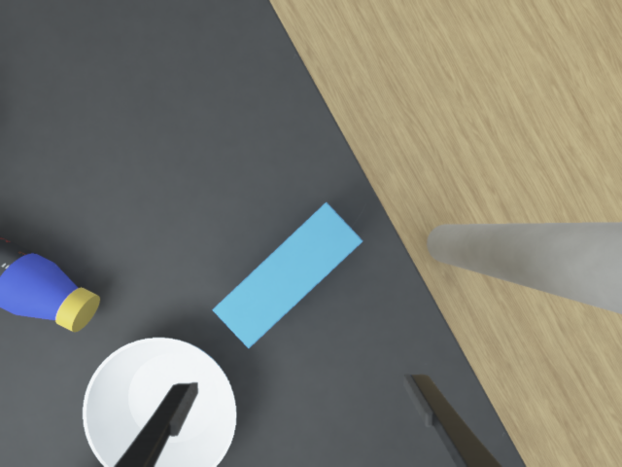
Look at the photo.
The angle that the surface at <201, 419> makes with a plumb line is 90°.
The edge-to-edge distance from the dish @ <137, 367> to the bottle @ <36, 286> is 3 cm.
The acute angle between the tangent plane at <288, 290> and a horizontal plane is 0°.
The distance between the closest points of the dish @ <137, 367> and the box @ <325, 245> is 3 cm.
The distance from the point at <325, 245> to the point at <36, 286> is 21 cm.
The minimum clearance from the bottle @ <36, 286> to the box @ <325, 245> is 9 cm.
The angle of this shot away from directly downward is 1°.
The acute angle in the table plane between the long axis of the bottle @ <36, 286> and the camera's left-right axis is 26°.
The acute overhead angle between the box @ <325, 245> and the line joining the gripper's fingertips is 42°.
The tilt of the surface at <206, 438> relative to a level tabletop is 50°.
